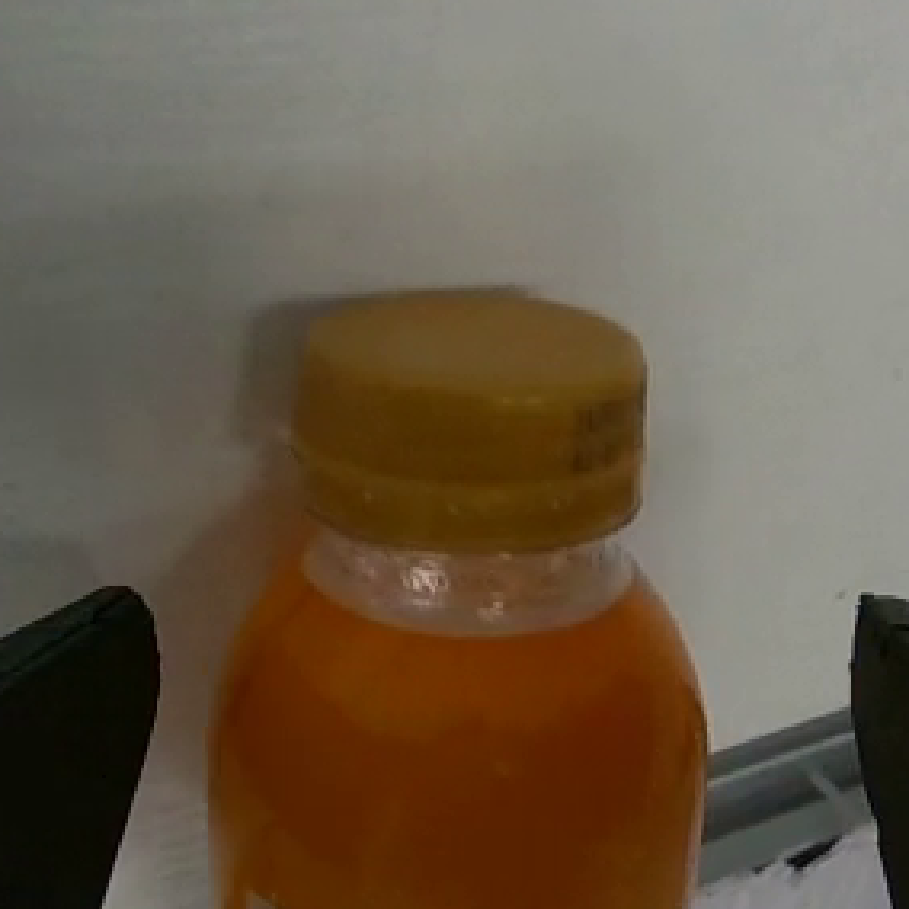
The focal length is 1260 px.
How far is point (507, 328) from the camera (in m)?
0.151
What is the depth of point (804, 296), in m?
0.190
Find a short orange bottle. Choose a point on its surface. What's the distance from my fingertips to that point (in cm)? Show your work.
Where the fingertips would meet: pixel (497, 624), depth ≈ 14.9 cm
Short orange bottle: pixel (456, 824), depth ≈ 13.5 cm
Forward = object depth − fingertip depth = 13.5 − 14.9 = -1.4 cm
Right of the fingertips ≈ -0.4 cm
Down from the fingertips ≈ 2.0 cm
Distance = √(forward² + right² + down²) = √((-1.4)² + (-0.4)² + 2.0²) = 2.5 cm
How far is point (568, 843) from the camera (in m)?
0.138
